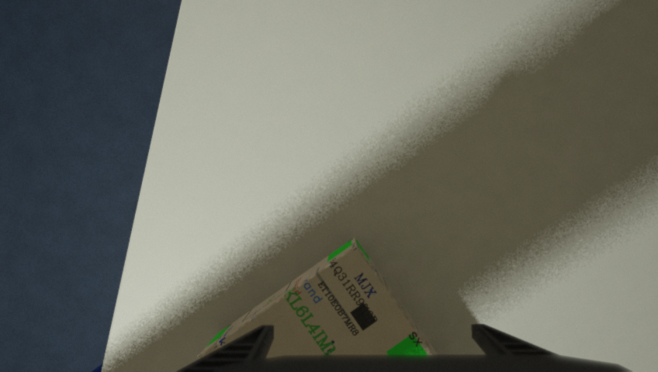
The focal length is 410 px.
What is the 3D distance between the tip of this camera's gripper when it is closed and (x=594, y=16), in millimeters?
250

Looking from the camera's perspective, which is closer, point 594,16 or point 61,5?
point 594,16

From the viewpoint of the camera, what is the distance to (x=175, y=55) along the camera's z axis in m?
0.272

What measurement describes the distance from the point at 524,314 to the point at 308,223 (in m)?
0.148

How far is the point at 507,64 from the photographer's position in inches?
10.36

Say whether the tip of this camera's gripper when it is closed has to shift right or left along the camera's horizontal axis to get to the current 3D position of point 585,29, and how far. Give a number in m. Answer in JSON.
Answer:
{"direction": "right", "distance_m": 0.147}

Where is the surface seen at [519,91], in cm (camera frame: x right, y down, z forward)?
(12.1, -6.0, 26.3)

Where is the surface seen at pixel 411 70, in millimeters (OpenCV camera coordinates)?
(53, -74, 265)

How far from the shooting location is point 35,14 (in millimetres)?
1224

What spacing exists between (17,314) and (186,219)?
4.286ft

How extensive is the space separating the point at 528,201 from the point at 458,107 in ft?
0.244

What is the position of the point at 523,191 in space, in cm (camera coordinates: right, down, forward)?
(12.3, 0.3, 26.2)

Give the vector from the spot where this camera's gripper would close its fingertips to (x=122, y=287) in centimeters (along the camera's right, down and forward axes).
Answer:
(-14.9, 1.8, 13.3)

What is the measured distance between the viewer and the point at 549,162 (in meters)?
0.262

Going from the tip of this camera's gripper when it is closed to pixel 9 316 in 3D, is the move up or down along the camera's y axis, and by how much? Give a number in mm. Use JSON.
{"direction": "down", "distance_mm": 336}

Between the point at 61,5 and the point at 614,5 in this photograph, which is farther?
the point at 61,5

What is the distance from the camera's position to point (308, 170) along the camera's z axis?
0.268 meters

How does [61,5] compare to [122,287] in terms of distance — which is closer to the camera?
[122,287]

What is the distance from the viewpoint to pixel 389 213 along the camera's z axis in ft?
0.871

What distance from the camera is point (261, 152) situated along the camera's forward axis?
26.9 cm

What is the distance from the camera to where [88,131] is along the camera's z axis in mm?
1215

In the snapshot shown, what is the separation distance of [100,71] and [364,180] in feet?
4.004

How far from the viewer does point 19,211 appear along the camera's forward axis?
4.010 feet

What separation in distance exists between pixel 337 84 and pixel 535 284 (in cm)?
17.8

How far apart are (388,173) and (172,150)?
0.141 m
